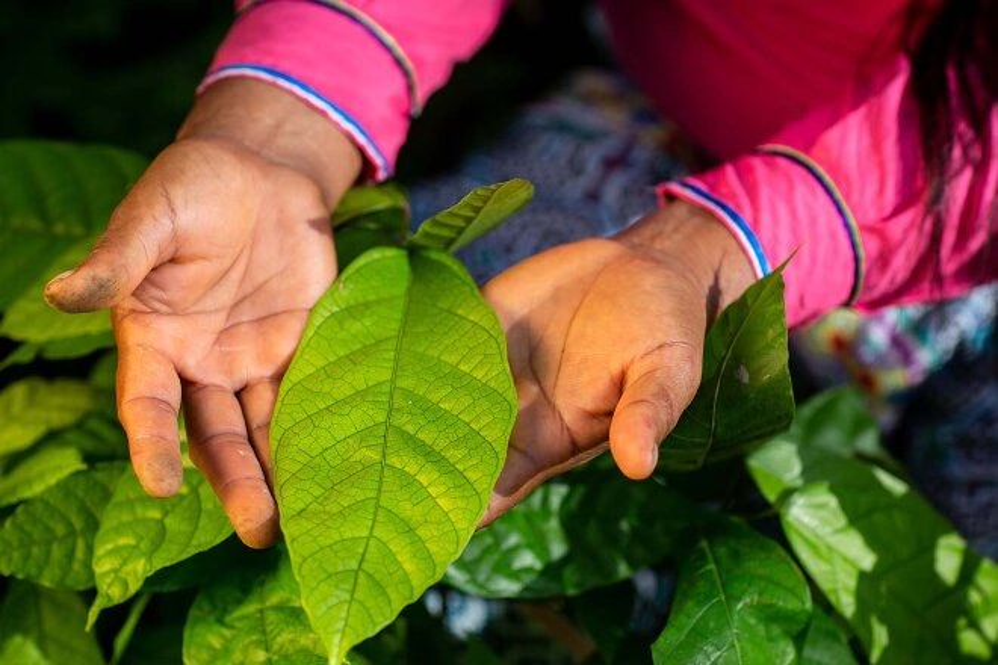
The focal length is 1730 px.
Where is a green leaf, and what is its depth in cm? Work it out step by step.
Pixel: (573, 538)
Edge pixels: (446, 578), (697, 508)
Apparent span = √((697 − 446)² + (578 − 508)²) = 261 px
Physical span ≈ 12.5 cm
Distance = focal length × physical span / apparent span = 1730 × 12.5 / 261 = 82.9 cm
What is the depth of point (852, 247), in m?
0.908
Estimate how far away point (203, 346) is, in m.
0.800
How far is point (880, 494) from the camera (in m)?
0.833
